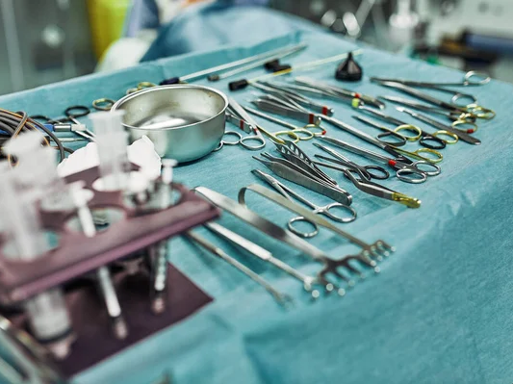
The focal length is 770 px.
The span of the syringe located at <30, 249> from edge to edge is 0.030 meters.
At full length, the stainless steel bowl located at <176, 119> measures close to 0.130 meters.
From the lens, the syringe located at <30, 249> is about 0.589 meters away.
